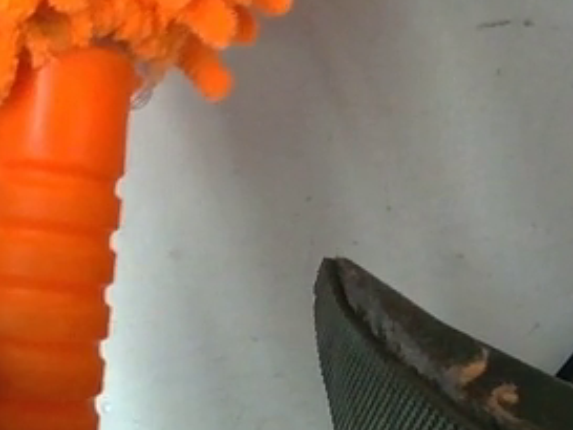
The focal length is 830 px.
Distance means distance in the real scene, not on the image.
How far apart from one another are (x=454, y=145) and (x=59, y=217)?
0.18 m

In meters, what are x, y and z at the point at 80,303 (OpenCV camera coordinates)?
(-0.031, 0.014, 0.125)

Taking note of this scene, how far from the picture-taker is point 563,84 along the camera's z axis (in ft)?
0.96

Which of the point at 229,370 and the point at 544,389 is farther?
the point at 229,370

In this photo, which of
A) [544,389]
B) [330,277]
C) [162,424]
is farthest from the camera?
[162,424]

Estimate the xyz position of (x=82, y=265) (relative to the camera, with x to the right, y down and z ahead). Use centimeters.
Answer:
(-3.1, 0.8, 12.5)

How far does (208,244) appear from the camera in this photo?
0.27 metres

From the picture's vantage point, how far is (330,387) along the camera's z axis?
0.470 feet

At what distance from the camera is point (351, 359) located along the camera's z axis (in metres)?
0.13

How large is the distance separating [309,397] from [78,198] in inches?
6.18

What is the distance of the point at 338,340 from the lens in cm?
13.7

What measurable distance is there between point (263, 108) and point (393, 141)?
0.144 ft

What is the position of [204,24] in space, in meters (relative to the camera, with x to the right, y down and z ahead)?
(-0.013, -0.030, 0.130)

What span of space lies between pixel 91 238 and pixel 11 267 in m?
0.01

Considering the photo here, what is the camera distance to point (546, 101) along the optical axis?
29.0 centimetres

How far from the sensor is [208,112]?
10.82 inches

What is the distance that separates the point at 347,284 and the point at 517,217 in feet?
0.53

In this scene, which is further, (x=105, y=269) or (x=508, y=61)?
(x=508, y=61)

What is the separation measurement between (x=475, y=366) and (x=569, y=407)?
0.51 inches

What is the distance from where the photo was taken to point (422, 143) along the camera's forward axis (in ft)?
0.93

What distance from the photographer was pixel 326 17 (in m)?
0.28

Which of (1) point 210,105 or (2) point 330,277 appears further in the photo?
(1) point 210,105

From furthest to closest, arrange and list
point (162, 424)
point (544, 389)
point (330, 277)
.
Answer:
point (162, 424), point (330, 277), point (544, 389)
